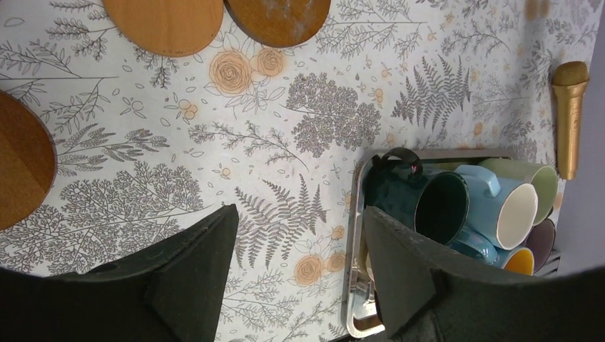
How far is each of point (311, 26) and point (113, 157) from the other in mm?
214

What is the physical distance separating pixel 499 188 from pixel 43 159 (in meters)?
0.429

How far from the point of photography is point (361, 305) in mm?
420

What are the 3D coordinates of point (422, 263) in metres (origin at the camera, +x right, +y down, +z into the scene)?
(0.030, 0.023, 0.079)

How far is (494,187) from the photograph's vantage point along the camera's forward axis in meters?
0.339

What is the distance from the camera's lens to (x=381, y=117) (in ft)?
1.235

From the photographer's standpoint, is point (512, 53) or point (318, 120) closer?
point (318, 120)

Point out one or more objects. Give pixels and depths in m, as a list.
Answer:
- dark green cup (428, 203): 0.382 m

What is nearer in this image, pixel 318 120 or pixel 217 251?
pixel 217 251

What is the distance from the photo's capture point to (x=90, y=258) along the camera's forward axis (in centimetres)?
25.6

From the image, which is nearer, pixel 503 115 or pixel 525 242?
pixel 525 242

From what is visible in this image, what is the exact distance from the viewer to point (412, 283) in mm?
85

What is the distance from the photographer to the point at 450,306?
0.063 meters

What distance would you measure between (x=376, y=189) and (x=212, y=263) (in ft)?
0.928

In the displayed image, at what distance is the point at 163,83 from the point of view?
257 millimetres

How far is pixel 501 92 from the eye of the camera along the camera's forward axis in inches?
19.05

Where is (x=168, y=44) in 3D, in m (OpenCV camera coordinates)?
(-0.110, -0.105, 0.246)

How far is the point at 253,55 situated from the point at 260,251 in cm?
20.1
